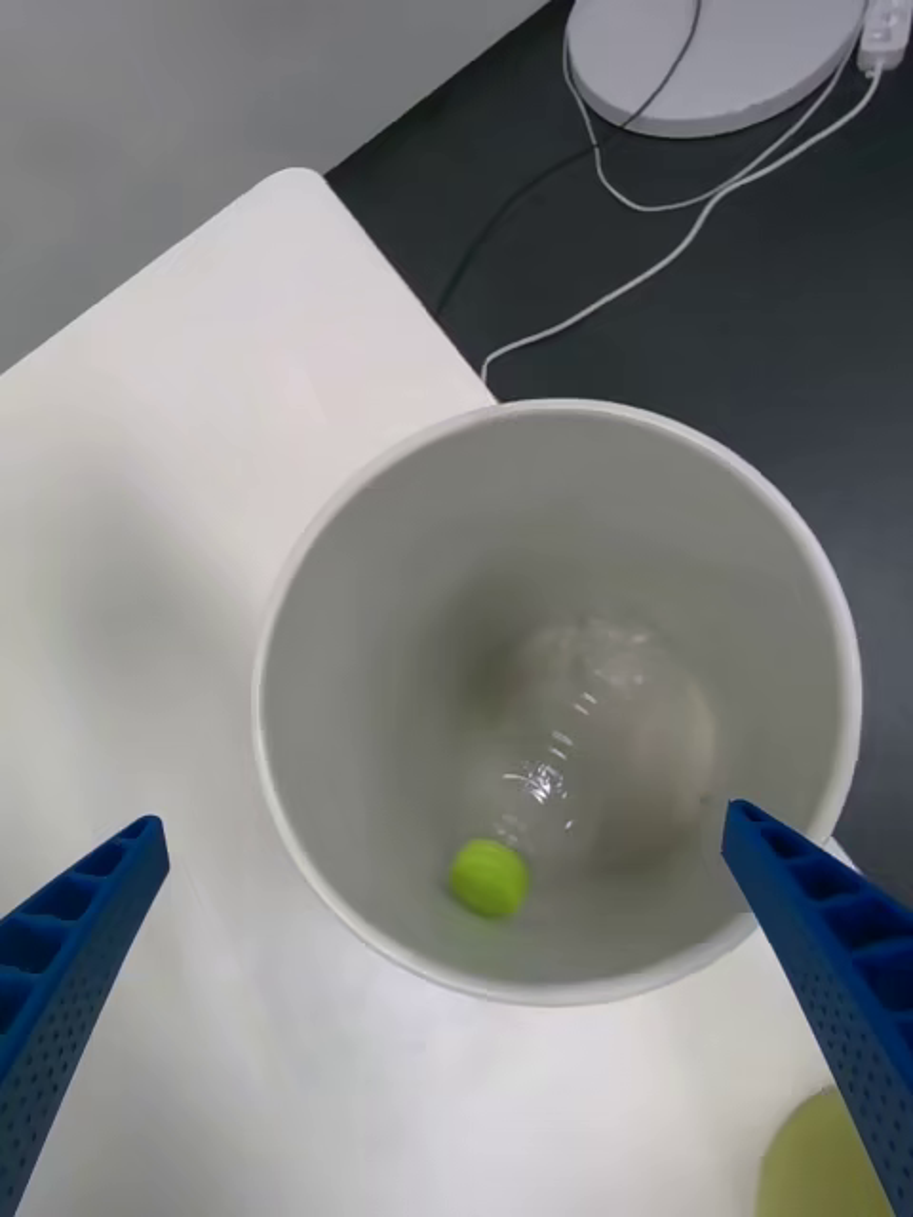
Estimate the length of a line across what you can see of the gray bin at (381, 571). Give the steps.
Physical size ≈ 20.5 cm
Edge pixels: (363, 936), (749, 465)
Size in the image = √((749 − 363)² + (936 − 465)²) = 609 px
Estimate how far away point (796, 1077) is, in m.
0.393
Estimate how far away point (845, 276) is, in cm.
132.9
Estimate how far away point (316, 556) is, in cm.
29.8
